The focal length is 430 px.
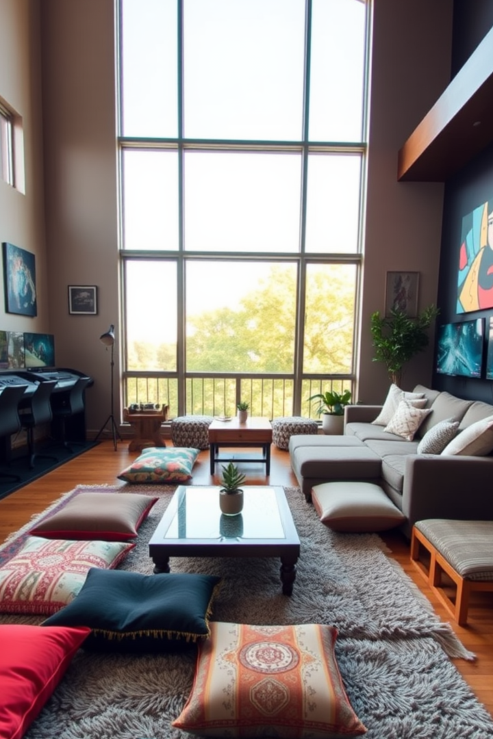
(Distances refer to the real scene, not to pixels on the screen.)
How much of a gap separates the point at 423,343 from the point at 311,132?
3036mm

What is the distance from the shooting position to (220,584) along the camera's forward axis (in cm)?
200

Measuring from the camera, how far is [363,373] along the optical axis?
586 cm

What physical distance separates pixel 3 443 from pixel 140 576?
10.2ft

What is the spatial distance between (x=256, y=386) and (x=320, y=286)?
5.21ft

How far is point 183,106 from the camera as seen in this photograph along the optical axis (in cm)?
578

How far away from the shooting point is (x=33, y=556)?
202 cm

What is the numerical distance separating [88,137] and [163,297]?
2.15 m

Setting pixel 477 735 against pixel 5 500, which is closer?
pixel 477 735

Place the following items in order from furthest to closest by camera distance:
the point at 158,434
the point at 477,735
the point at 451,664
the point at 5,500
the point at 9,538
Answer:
1. the point at 158,434
2. the point at 5,500
3. the point at 9,538
4. the point at 451,664
5. the point at 477,735

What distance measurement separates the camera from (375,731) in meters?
1.29

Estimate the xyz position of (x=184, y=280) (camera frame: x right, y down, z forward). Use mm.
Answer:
(-819, -1154, 5873)

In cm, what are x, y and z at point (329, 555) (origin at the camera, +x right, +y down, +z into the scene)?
(49, 110, 248)

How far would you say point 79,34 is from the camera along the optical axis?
5.72 metres

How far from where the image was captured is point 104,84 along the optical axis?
5.74 m

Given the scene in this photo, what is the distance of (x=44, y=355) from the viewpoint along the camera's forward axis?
5496mm

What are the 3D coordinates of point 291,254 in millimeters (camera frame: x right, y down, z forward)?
(590, -1481, 5872)

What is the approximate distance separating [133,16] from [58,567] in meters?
6.55

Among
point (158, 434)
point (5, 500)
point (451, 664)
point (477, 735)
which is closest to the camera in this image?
point (477, 735)

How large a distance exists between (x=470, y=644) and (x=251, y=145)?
5.75 m

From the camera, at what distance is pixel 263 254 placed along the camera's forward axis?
19.3 ft

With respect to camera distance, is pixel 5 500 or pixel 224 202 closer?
pixel 5 500

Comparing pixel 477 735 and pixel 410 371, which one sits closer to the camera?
pixel 477 735
